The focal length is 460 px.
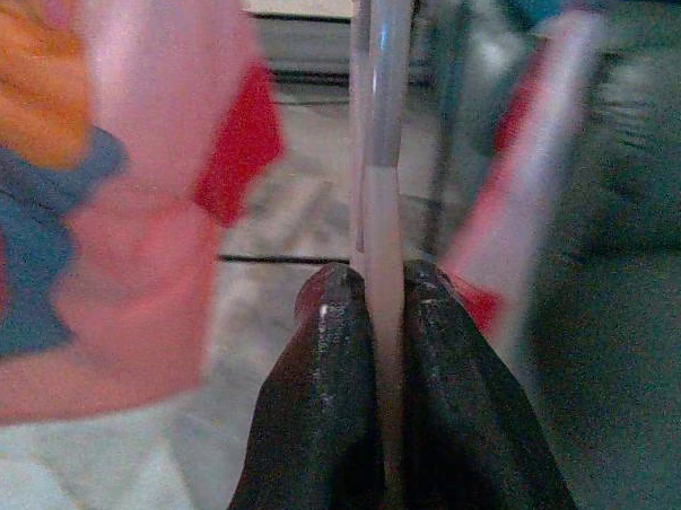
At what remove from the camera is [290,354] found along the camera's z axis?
0.227 ft

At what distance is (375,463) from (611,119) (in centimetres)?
51.9

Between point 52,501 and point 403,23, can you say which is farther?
point 52,501

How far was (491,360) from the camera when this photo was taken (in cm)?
6.7

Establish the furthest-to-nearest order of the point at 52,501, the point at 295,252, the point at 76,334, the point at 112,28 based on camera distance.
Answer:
1. the point at 295,252
2. the point at 52,501
3. the point at 76,334
4. the point at 112,28

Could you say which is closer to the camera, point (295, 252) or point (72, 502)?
point (72, 502)

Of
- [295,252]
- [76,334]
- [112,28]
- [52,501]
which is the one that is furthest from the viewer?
[295,252]

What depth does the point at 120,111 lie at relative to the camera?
333 millimetres

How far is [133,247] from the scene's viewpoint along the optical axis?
0.411m

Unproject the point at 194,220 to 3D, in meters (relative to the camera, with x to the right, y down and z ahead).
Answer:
(-0.143, -0.034, 0.447)

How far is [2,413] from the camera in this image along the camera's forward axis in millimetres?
396

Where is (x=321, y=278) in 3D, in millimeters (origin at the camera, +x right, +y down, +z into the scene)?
(-4, 4, 84)

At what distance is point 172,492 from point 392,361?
30.62 inches

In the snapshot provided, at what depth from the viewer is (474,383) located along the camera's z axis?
6.2cm

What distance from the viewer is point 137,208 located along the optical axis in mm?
387

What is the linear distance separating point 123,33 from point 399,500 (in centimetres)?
34.7

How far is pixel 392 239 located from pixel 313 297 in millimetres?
18

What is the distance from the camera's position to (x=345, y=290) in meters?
0.077

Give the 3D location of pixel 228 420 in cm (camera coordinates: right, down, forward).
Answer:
(-19.4, 28.6, 78.9)

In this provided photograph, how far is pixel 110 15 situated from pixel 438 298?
32.9cm

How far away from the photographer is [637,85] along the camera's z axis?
18.67 inches

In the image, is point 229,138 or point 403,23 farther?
point 229,138

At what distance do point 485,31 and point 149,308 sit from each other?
2.502ft
